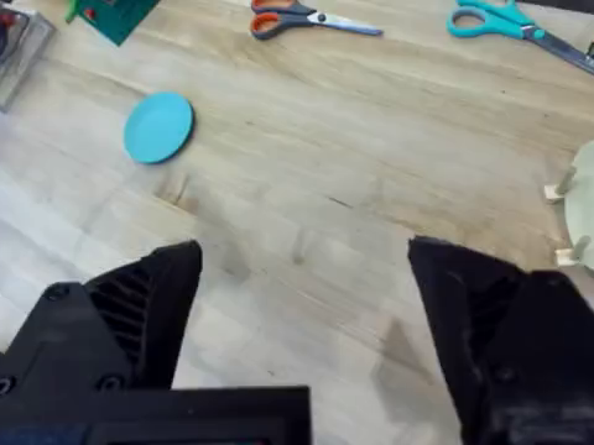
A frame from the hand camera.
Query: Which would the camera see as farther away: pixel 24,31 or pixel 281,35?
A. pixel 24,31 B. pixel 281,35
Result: A
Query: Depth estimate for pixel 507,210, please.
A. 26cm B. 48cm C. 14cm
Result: B
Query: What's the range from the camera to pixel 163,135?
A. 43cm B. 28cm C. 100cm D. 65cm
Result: D
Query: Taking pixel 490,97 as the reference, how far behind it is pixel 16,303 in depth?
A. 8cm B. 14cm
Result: B
